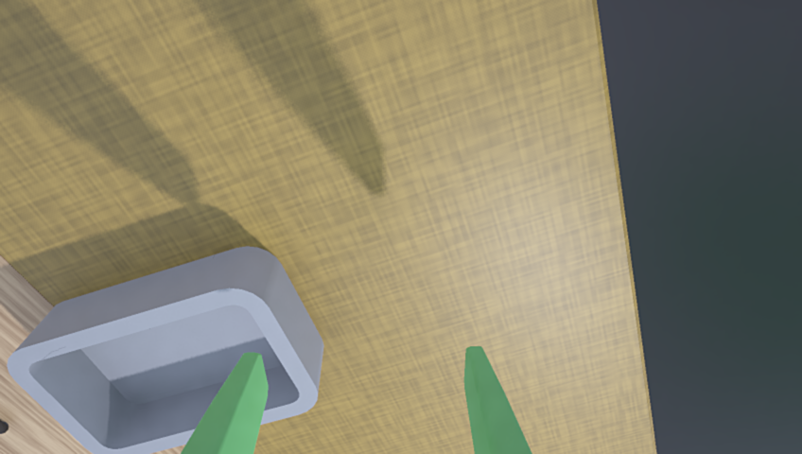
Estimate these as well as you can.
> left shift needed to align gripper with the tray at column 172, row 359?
yep
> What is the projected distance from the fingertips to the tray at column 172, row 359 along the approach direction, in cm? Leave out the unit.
4.3
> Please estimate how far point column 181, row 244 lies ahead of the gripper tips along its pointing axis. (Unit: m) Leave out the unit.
0.046
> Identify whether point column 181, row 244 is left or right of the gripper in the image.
left
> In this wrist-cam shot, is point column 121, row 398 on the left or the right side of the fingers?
left
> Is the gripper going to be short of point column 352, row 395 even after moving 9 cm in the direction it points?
nope
